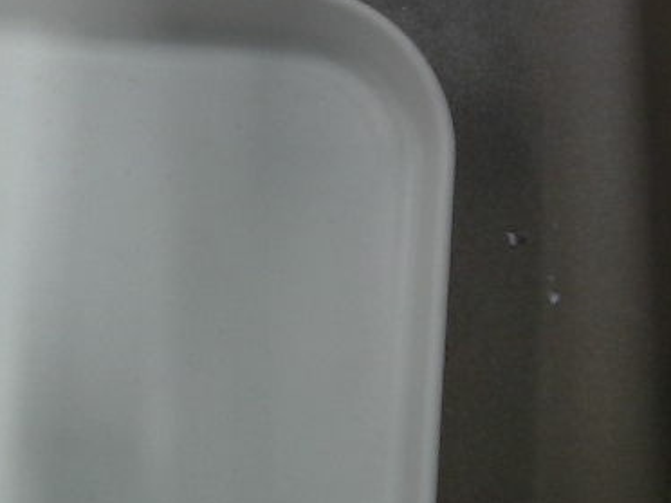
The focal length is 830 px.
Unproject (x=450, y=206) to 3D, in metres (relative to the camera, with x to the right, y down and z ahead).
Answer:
(0.024, -0.009, 0.174)

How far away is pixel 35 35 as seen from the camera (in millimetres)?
183

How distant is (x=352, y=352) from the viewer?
170 millimetres

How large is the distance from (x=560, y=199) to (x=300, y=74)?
0.062 meters

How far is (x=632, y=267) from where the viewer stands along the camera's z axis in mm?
172

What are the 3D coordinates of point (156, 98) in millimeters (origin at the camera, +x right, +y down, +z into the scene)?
(-38, -33, 180)

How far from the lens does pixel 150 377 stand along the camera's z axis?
0.170 m

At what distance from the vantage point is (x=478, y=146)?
17.7cm

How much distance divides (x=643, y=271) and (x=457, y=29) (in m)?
0.066

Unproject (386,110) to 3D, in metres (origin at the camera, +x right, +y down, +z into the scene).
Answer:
(0.011, -0.030, 0.179)

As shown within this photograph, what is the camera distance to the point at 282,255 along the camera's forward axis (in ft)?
0.569

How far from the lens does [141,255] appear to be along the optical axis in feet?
0.571

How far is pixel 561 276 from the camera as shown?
17.1 centimetres

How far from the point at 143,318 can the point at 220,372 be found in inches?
0.76

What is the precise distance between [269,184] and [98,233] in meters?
0.036

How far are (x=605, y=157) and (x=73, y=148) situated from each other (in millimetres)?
113

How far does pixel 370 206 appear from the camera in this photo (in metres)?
0.175
